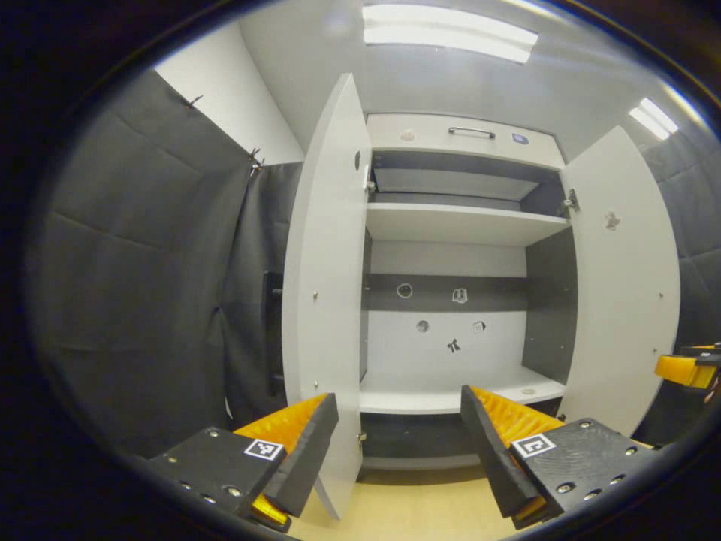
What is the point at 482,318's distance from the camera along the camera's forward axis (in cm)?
46.2

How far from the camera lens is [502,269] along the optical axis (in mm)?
476

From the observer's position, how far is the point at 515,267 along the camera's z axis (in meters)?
0.472

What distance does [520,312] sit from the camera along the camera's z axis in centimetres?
45.3

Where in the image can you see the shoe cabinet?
[465,135]
